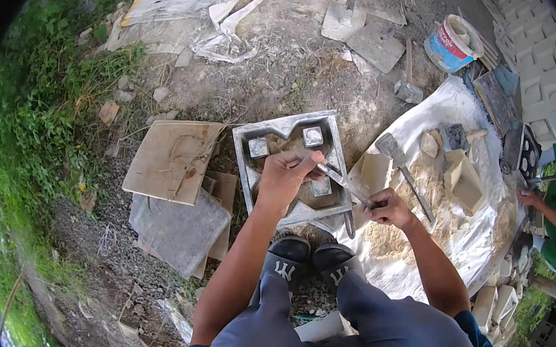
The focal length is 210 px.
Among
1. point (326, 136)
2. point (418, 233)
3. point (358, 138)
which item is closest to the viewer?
point (418, 233)

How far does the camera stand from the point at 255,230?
1.041 ft

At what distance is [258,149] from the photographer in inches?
17.91

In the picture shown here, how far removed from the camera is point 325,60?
577 millimetres

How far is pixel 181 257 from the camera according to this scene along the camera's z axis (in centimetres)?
51.5

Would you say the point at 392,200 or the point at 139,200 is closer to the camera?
the point at 392,200

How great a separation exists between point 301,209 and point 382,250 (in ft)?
1.069

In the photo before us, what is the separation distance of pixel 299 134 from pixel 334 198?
17.7cm

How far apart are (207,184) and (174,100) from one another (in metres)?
0.329

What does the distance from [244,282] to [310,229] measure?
30.5cm

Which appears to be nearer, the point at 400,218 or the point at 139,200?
the point at 400,218

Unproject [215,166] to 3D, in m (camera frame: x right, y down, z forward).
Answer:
(-0.180, -0.023, 0.595)

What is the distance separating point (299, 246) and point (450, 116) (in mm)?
694

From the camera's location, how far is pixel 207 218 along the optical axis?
1.707ft

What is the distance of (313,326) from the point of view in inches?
20.02

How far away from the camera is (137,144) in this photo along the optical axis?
0.613 metres

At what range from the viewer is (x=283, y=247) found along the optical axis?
1.810ft

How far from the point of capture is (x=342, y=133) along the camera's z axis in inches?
23.01

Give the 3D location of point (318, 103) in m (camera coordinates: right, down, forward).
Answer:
(0.115, -0.206, 0.590)

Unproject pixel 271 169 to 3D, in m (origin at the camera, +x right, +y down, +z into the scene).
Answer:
(-0.010, -0.006, 0.340)

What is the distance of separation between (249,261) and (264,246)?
3.6 centimetres

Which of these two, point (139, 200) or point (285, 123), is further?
point (139, 200)

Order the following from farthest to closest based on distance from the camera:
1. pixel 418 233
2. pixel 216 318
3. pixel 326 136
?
pixel 326 136
pixel 418 233
pixel 216 318
